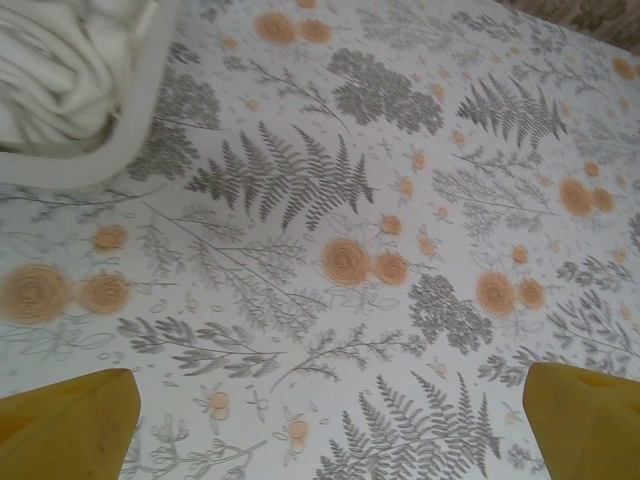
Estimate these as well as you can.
Could you estimate how far the spot at pixel (76, 213) is from the camera, in centimeters? Answer: 26.9 cm
Let me know the depth of the spot at pixel (349, 120). (in centimeters) Answer: 36.7 cm
So how far away from us is the spot at pixel (556, 75) in this picture, in centimeters? Answer: 49.2 cm
For this photo, is the spot at pixel (473, 47) or the white plastic laundry basket at (140, 90) closer to the camera? Answer: the white plastic laundry basket at (140, 90)
Is it more than 20 cm from the camera to the spot at pixel (353, 281)? Answer: yes
How distant is the white plastic laundry basket at (140, 90) from the spot at pixel (473, 47), in centimeters? Answer: 40.5 cm
Which is the more distant of the spot at pixel (464, 428) and the spot at pixel (132, 288)? Answer: the spot at pixel (464, 428)
I want to know how far the spot at pixel (76, 213) is from the spot at pixel (132, 288). (in centimeters) Answer: 6.6 cm
